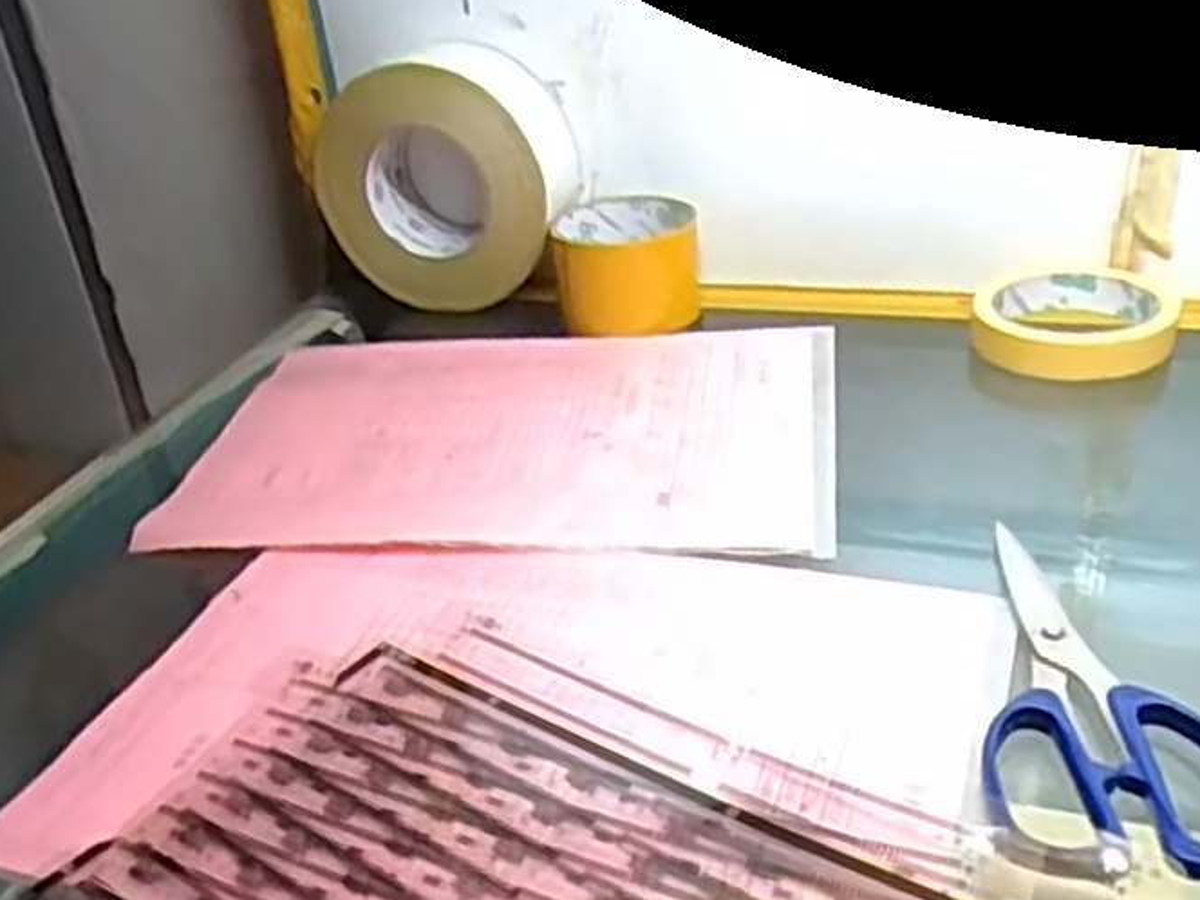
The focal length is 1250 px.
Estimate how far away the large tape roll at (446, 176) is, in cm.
72.2
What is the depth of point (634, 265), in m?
0.679
